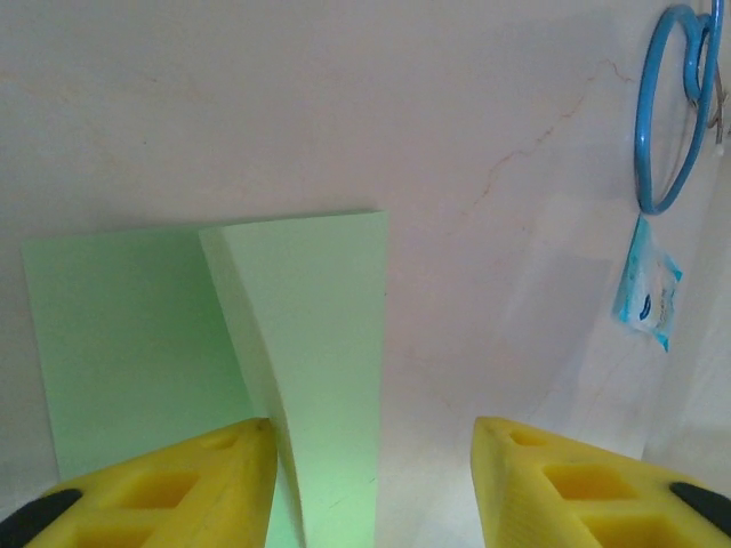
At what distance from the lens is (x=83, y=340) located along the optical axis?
0.309 feet

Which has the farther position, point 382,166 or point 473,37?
point 473,37

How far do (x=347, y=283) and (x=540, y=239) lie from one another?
0.473 ft

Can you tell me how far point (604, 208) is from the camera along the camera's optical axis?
0.312m

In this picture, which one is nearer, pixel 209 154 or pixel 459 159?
pixel 209 154

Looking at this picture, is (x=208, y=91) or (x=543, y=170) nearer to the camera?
(x=208, y=91)

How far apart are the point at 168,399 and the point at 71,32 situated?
0.265ft

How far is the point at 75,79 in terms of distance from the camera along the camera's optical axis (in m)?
0.085

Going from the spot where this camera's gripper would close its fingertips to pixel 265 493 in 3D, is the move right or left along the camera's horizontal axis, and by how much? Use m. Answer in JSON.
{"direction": "left", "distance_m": 0.021}

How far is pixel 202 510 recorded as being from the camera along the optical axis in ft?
0.195

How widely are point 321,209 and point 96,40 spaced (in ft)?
0.219

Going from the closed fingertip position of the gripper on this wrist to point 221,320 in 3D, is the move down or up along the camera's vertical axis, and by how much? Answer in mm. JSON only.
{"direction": "up", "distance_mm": 23}

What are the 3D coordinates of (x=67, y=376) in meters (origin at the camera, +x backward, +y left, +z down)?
(-0.093, 0.063, 0.022)

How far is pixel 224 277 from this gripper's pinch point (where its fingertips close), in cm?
5.4

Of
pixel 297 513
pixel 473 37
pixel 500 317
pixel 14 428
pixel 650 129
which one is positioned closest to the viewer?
pixel 14 428

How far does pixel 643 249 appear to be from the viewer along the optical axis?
0.384m

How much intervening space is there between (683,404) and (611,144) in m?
0.518

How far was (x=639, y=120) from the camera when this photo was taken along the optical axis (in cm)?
32.3

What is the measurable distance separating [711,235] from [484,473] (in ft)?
2.421

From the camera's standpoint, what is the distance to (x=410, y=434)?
0.188m

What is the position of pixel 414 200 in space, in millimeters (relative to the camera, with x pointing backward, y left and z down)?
(-163, -17, -26)

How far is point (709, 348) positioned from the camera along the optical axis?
629 mm

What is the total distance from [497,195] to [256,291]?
0.129 meters

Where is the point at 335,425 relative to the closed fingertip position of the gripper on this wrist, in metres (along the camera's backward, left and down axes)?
(-0.059, 0.012, 0.017)

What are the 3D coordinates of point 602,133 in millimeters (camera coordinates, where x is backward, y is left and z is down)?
(-282, -150, -89)

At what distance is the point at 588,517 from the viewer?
5.8 centimetres

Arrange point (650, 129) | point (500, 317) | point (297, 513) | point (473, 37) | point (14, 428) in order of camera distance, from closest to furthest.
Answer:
point (14, 428) < point (297, 513) < point (473, 37) < point (500, 317) < point (650, 129)
